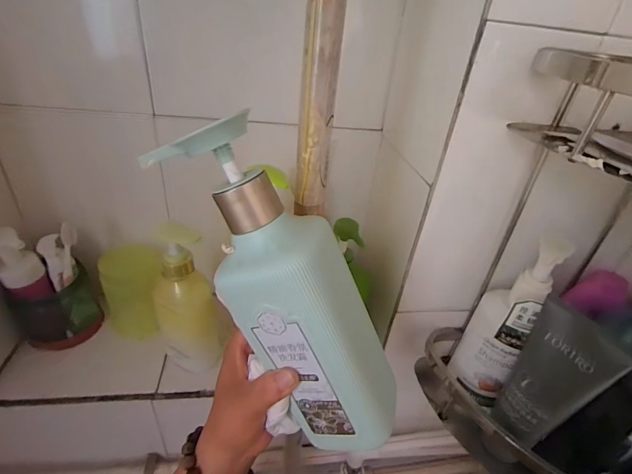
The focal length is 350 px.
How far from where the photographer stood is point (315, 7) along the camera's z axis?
21.3cm

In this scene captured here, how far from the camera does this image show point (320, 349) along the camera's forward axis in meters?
0.225

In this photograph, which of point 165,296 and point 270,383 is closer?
point 270,383

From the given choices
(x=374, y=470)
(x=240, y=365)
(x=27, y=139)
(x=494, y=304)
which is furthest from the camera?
(x=374, y=470)

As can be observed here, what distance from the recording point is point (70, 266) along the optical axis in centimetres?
47.3

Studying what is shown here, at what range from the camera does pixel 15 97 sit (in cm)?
47.4

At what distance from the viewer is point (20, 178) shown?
49.6cm

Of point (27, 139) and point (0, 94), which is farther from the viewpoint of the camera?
point (27, 139)

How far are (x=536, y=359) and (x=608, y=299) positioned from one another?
14.2cm

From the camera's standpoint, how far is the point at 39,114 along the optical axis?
518 mm

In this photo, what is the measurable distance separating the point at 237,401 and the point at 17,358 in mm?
407

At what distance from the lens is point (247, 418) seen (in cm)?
25.0

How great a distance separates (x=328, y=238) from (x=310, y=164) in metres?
0.058

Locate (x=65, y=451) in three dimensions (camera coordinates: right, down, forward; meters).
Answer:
(-0.380, 0.325, 0.535)

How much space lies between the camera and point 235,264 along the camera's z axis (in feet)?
0.711

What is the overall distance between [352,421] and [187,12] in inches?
17.85

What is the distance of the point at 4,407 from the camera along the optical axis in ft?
1.470

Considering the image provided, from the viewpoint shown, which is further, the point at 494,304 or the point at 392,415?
the point at 494,304

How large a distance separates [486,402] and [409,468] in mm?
273

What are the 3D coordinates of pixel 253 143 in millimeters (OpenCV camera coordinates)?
(-85, -126, 479)

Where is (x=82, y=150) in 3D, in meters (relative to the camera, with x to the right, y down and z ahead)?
(-0.403, -0.149, 0.615)

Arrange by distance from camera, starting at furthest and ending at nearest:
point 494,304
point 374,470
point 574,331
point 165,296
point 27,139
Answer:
point 374,470 → point 27,139 → point 165,296 → point 494,304 → point 574,331

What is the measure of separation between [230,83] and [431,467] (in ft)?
2.145
